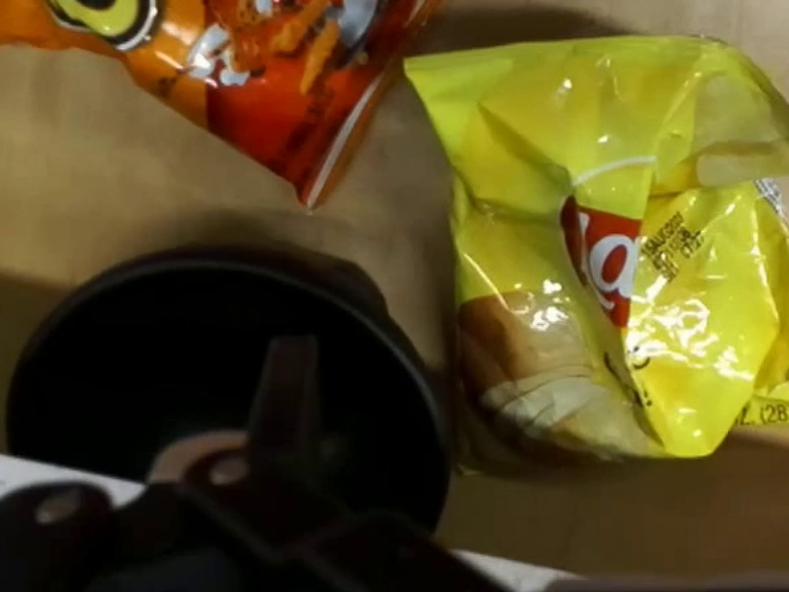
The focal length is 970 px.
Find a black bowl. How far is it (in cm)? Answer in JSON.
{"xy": [143, 353], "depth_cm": 25.4}
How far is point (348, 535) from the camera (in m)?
0.096
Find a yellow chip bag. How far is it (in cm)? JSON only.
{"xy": [621, 137], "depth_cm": 24.9}
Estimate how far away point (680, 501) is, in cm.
33.0
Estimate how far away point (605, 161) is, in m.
0.250
